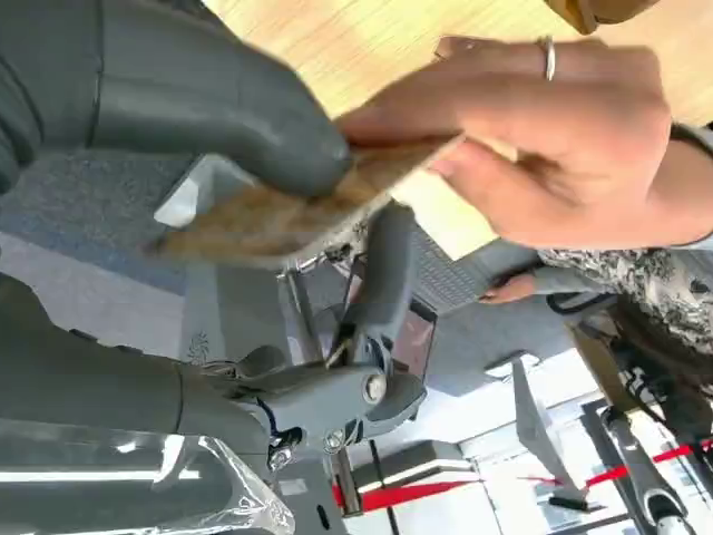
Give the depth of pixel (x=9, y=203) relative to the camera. around 44.8 inches
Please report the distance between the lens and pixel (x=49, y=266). around 52.6 inches
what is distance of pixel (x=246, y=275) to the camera around 44.7 inches
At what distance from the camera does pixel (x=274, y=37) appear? around 11.4 inches
